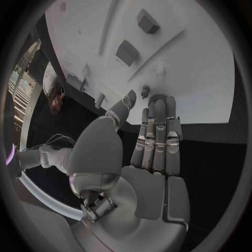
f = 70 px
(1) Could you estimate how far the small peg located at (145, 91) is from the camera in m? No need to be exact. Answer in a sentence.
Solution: The depth of the small peg located at (145, 91) is 0.12m.
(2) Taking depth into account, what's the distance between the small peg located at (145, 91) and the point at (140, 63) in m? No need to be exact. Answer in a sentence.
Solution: The distance from the small peg located at (145, 91) to the point at (140, 63) is 0.05m.
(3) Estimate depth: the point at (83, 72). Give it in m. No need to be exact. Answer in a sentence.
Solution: Looking through the camera, the point at (83, 72) is about 0.13m away.
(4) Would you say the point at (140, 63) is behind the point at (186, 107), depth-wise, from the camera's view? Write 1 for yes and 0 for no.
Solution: 0
